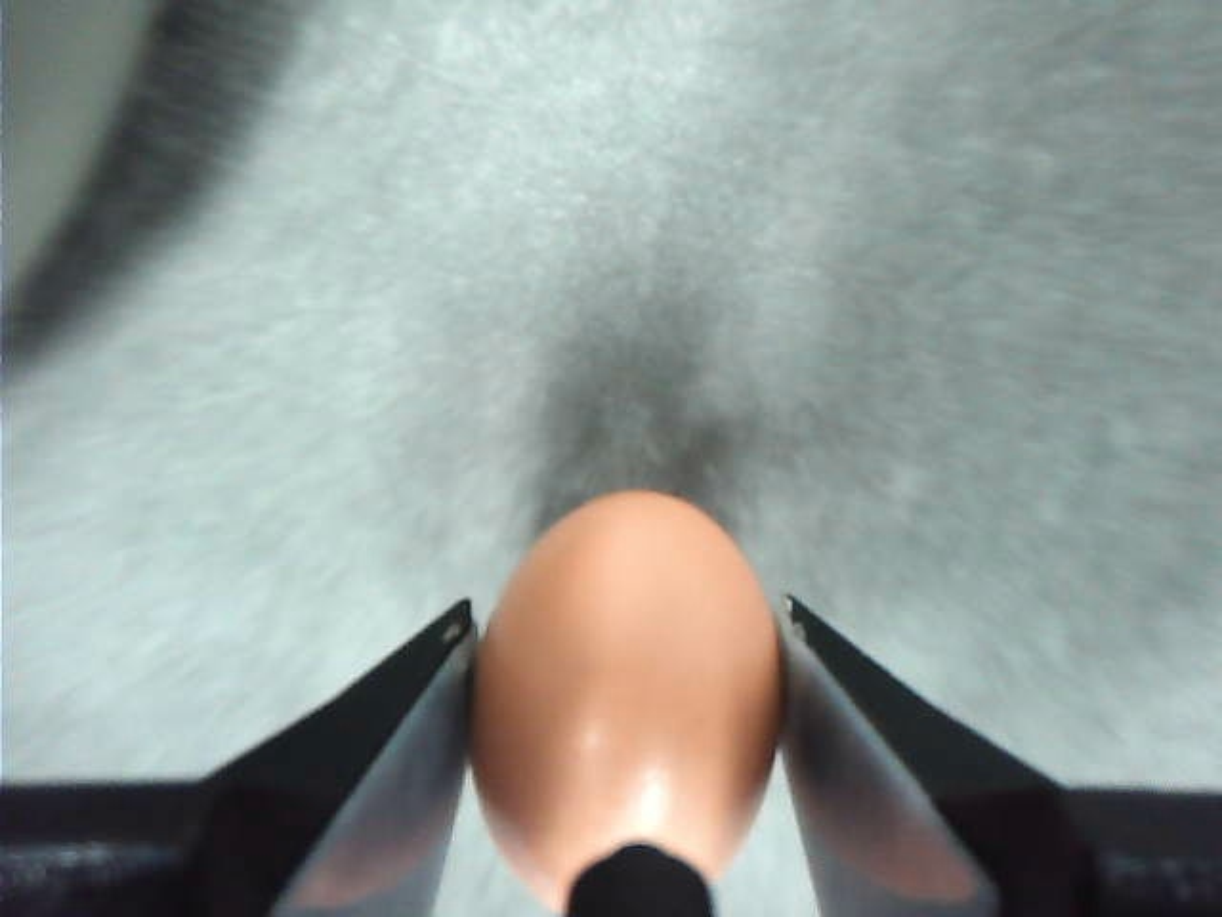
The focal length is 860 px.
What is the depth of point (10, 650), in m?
0.16
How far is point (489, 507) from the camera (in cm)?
15.2
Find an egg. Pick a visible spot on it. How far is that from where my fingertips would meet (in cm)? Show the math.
Where the fingertips would meet: at (625, 622), depth ≈ 13.4 cm
Egg: at (625, 705), depth ≈ 9.6 cm
Ahead = object depth - fingertip depth = 9.6 - 13.4 = -3.8 cm
Right of the fingertips ≈ 0.0 cm
Down from the fingertips ≈ 0.2 cm
Total distance = √(ahead² + right² + down²) = √((-3.8)² + 0.0² + 0.2²) = 3.8 cm
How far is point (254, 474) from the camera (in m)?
0.15
